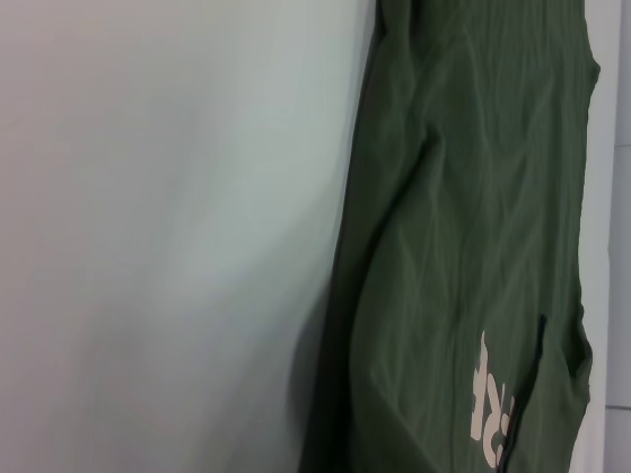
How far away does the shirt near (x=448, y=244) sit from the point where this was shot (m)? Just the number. 0.310
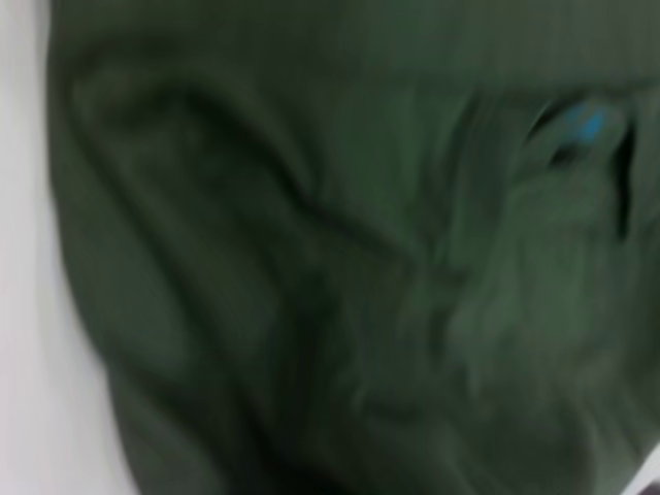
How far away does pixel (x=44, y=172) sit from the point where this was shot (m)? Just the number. 0.189
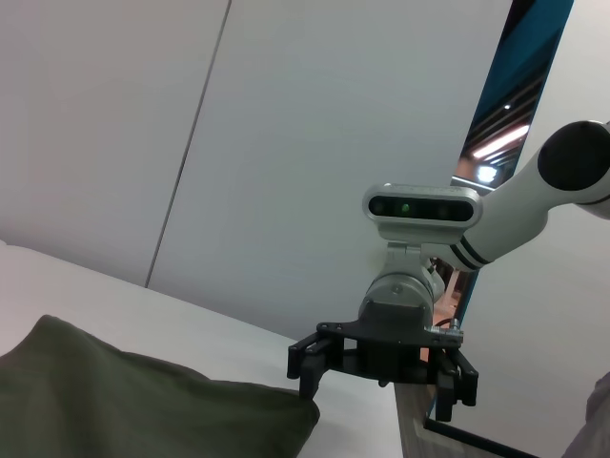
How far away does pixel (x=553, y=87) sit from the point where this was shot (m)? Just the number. 2.286
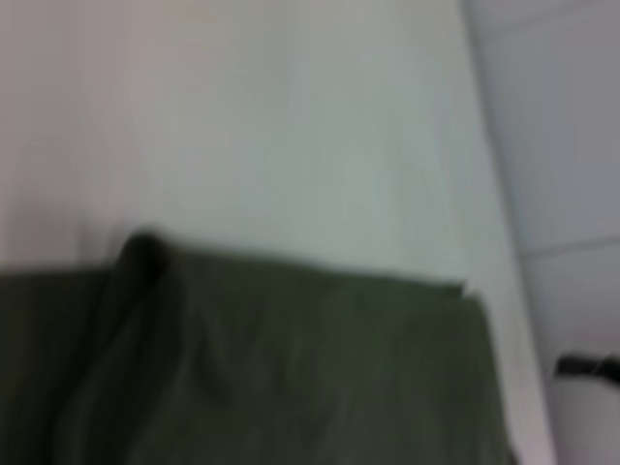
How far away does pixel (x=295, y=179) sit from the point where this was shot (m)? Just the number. 0.369
